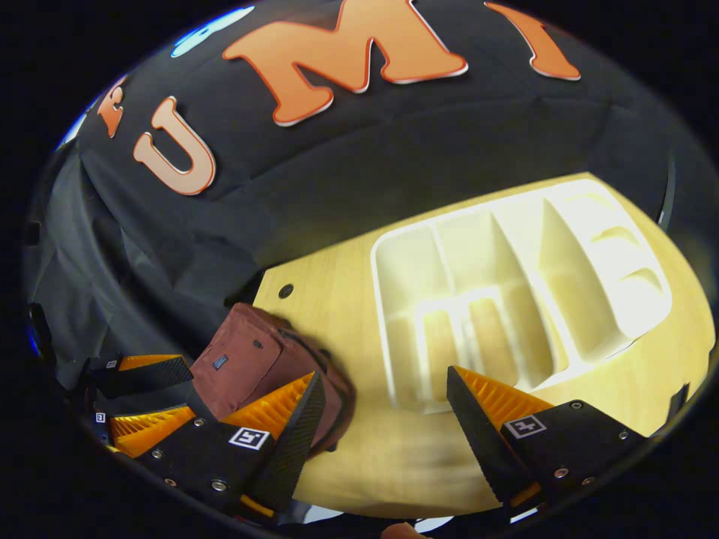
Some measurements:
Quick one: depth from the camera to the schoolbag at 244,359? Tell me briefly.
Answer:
Depth: 0.403 m.
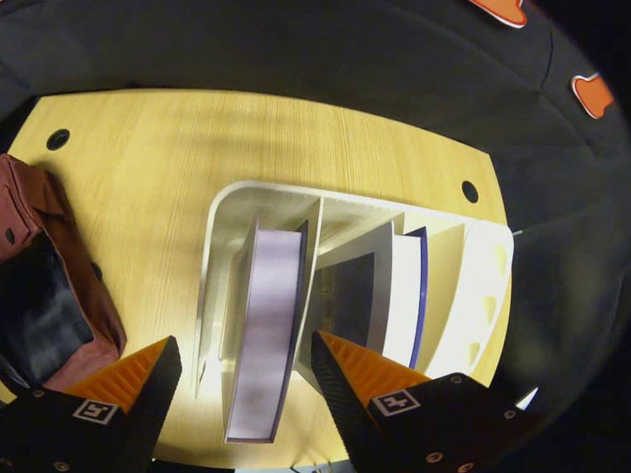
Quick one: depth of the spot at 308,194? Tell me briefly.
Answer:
Depth: 0.209 m.
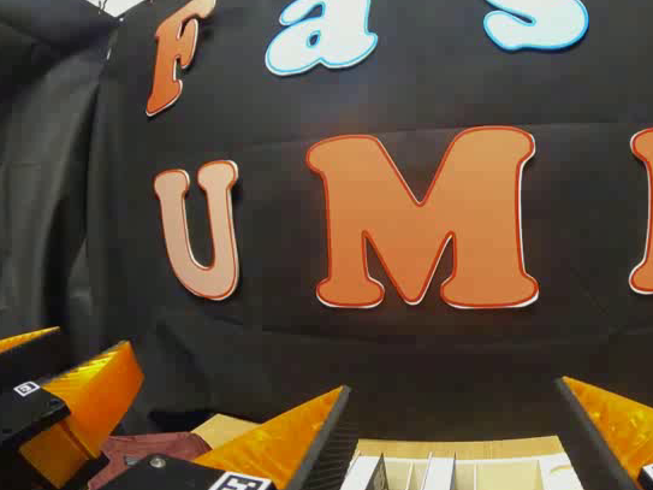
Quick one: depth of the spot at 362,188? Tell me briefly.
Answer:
Depth: 0.661 m.
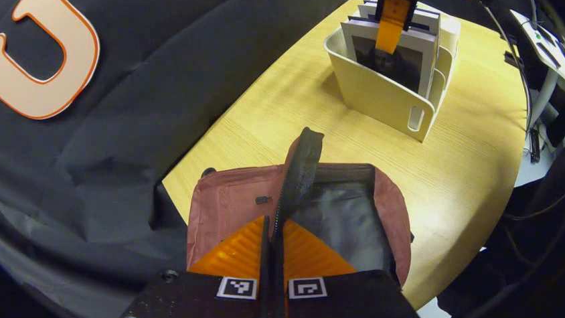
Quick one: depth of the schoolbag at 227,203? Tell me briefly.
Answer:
Depth: 0.399 m.
